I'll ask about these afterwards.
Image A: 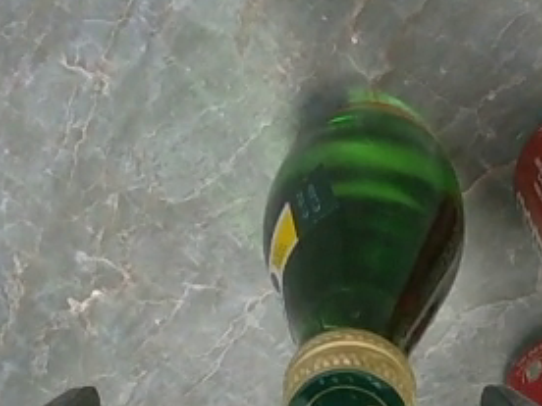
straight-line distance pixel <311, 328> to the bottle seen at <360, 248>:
3.1 centimetres
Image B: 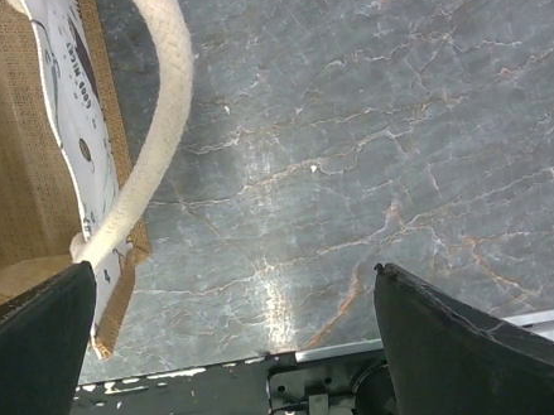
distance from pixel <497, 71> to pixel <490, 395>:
36.0 centimetres
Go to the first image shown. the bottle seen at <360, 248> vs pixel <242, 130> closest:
the bottle seen at <360, 248>
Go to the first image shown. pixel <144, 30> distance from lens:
32.3 centimetres
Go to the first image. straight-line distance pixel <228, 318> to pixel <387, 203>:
16.2 centimetres
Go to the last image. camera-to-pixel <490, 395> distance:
8.5 centimetres
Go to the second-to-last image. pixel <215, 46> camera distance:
32.0 centimetres
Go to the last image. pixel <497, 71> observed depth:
39.1 centimetres
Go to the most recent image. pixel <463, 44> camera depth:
38.2 centimetres
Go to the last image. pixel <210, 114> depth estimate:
36.1 centimetres
